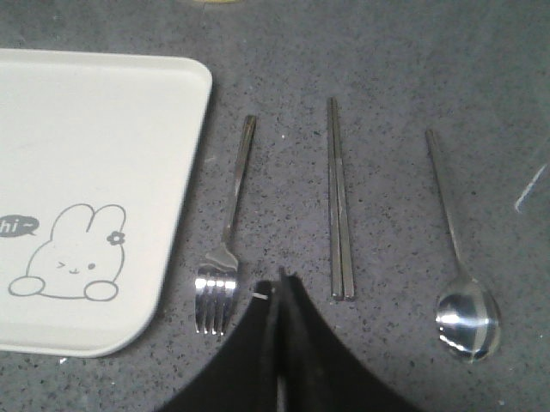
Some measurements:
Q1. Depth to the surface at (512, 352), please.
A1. Approx. 24 centimeters

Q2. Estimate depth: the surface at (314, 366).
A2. Approx. 7 centimeters

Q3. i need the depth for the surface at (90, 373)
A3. Approx. 24 centimeters

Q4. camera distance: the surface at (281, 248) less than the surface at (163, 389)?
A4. No

